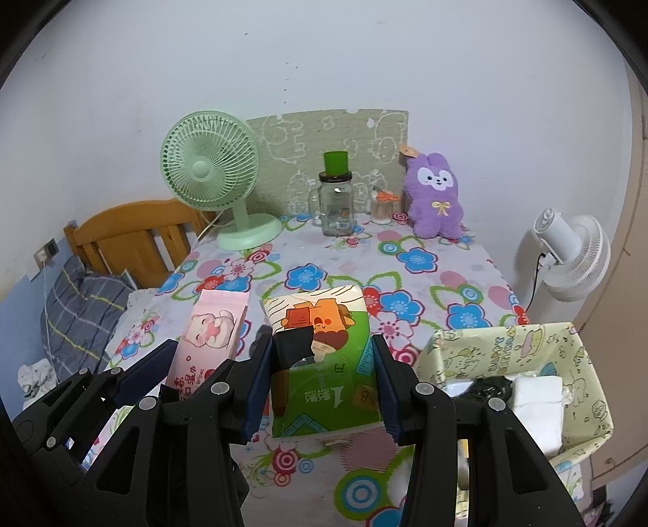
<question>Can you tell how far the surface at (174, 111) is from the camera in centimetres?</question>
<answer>about 50.6 cm</answer>
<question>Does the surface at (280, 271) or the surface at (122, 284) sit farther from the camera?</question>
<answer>the surface at (122, 284)</answer>
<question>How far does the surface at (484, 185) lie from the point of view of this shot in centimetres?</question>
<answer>about 56.7 cm</answer>
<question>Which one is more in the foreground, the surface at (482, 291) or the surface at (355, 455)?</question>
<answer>the surface at (355, 455)</answer>
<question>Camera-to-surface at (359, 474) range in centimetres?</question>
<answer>about 18.8 cm</answer>
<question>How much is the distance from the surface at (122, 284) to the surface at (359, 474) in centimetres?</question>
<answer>about 104.3 cm</answer>
